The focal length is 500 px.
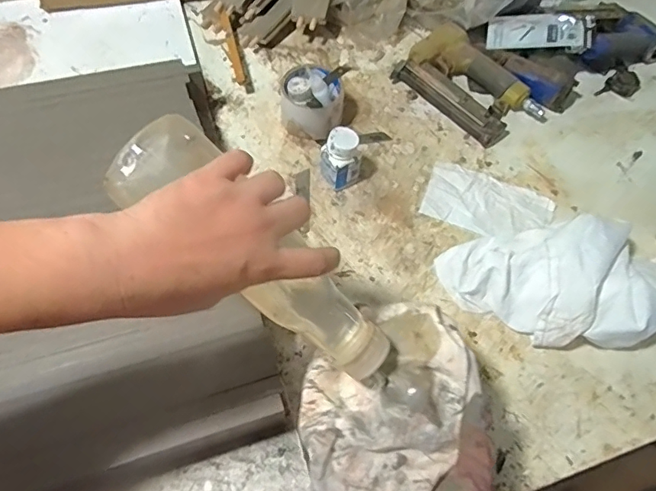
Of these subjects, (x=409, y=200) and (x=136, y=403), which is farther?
(x=409, y=200)

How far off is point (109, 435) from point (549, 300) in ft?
1.423

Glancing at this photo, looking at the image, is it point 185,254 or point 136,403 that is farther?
point 136,403

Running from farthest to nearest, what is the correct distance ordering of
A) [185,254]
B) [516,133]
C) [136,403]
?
[516,133], [136,403], [185,254]

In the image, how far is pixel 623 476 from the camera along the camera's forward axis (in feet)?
3.956

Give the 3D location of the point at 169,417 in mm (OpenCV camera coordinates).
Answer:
(-129, 140, 404)

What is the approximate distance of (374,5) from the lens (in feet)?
2.554

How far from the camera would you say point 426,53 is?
741mm

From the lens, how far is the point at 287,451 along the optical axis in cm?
45.3

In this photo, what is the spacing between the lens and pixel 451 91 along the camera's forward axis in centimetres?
70.8

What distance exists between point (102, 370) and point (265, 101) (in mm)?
443

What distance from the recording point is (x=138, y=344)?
1.425 ft

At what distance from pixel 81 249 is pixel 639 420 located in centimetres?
53.9

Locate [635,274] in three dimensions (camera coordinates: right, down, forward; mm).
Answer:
(322, 30, 520)

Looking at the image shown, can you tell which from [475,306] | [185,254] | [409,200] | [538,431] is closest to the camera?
[185,254]

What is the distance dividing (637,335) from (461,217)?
0.743 feet

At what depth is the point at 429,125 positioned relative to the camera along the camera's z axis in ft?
2.322

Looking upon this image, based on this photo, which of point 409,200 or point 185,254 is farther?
point 409,200

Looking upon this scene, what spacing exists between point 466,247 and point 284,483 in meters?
0.318

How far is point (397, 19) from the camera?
0.768 m

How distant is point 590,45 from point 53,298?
2.554 ft

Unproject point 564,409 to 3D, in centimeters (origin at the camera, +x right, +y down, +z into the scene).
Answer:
(24.1, 16.7, 50.6)

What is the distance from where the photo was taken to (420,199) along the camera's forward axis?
2.075ft
